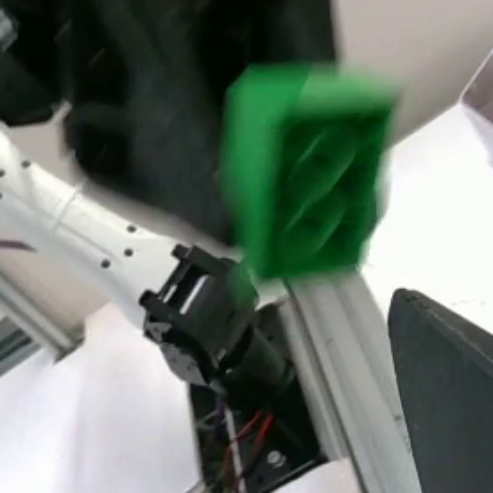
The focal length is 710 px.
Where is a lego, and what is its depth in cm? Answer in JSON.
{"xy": [305, 171], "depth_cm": 15.9}
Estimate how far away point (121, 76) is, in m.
0.208
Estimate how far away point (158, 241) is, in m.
0.545
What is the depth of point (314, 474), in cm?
51.0
